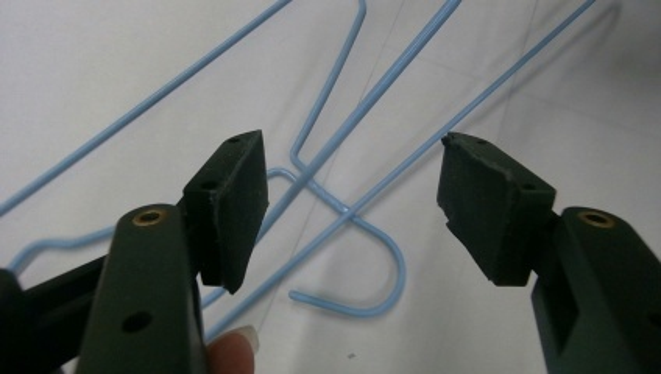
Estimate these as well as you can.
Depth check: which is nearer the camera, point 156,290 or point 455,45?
point 156,290
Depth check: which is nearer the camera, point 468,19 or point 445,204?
point 445,204
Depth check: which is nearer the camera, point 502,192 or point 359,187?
point 502,192
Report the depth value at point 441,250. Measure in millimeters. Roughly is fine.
195
